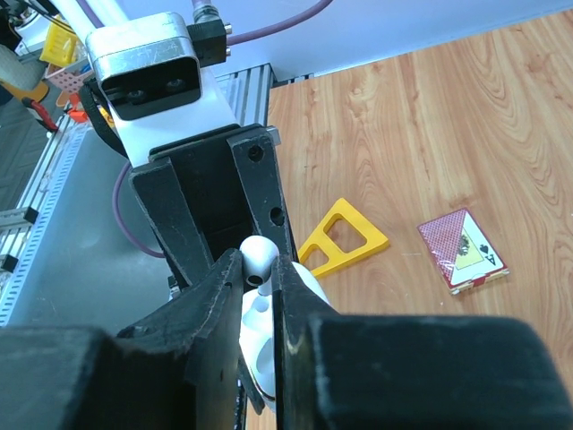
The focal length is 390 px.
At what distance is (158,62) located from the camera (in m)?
0.150

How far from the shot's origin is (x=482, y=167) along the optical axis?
0.523 meters

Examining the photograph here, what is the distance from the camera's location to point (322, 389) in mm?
31

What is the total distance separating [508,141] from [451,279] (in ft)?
0.747

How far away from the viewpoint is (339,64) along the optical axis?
2.572ft

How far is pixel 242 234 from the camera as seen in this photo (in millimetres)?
201

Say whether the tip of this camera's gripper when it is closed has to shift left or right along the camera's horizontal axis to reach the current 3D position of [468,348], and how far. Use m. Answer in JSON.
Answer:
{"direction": "right", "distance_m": 0.027}

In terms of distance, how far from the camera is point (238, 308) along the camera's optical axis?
12.9 cm

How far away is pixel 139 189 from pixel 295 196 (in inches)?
17.08

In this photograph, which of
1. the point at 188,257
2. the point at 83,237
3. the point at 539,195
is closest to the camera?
the point at 188,257

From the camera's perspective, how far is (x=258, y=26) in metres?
0.721

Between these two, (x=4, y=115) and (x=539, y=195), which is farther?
(x=4, y=115)

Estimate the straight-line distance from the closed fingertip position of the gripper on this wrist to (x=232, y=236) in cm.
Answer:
5.4

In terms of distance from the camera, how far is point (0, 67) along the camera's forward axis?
4.250 feet

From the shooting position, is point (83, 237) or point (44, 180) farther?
point (44, 180)

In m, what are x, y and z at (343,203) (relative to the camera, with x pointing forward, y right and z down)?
(0.548, 0.080, -0.016)

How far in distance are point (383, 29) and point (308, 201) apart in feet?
1.241

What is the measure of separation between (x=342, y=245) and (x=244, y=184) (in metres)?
0.361

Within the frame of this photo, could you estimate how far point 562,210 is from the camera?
1.512ft

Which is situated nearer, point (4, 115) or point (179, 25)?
point (179, 25)

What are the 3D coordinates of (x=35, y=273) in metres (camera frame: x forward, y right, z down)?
(0.702, -0.473, 0.110)

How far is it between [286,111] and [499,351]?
2.314 ft

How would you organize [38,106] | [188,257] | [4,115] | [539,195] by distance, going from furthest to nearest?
[4,115]
[38,106]
[539,195]
[188,257]

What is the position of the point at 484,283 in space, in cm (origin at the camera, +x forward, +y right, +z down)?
(44.6, 22.6, 7.8)

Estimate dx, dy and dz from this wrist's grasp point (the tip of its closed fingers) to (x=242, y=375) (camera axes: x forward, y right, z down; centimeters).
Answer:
(1.7, -0.8, 5.3)

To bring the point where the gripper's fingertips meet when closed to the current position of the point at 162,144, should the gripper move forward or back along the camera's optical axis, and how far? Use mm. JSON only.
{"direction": "forward", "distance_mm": 45}

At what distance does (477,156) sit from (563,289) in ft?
0.658
